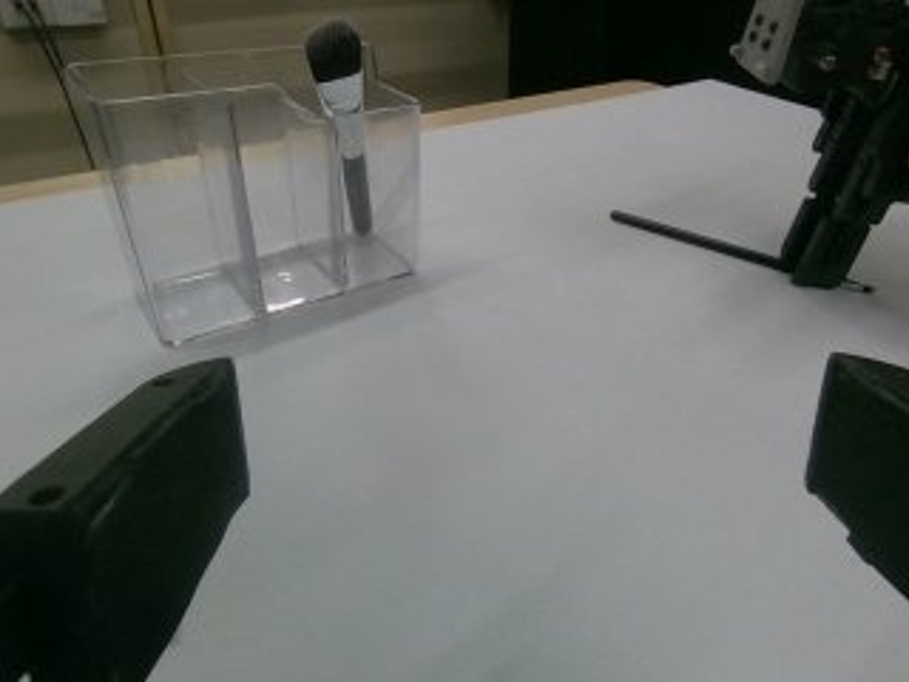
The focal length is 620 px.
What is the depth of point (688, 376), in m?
0.262
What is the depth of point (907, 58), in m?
0.256
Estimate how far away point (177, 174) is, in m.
0.224
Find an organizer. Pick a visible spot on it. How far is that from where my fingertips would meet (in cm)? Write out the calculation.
Where the fingertips would meet: at (519, 382), depth ≈ 11.4 cm
Organizer: at (208, 129), depth ≈ 22.2 cm
Ahead = object depth - fingertip depth = 22.2 - 11.4 = 10.8 cm
Right of the fingertips ≈ -10.3 cm
Down from the fingertips ≈ -8.4 cm
Distance = √(ahead² + right² + down²) = √(10.8² + (-10.3)² + (-8.4)²) = 17.1 cm
